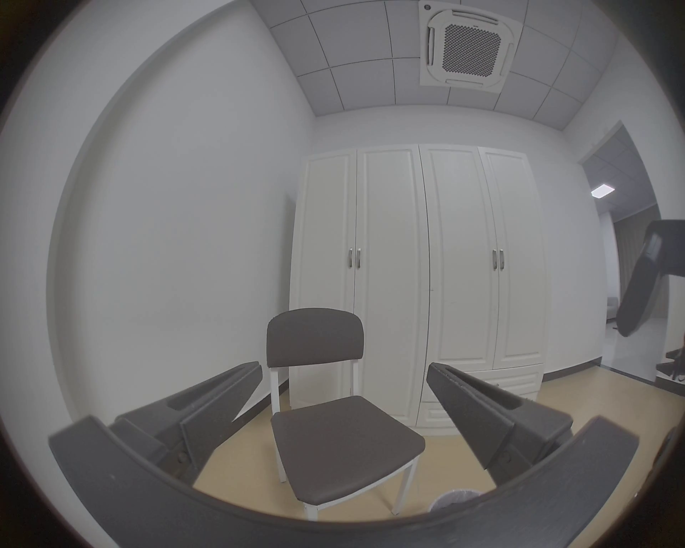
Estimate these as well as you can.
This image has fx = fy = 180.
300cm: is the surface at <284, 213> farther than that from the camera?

no

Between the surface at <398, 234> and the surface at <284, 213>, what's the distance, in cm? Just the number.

91.6

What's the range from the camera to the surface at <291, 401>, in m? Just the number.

1.035

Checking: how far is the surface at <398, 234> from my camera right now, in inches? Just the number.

38.0

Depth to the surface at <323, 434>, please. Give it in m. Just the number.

0.444

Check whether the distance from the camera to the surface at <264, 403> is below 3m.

yes

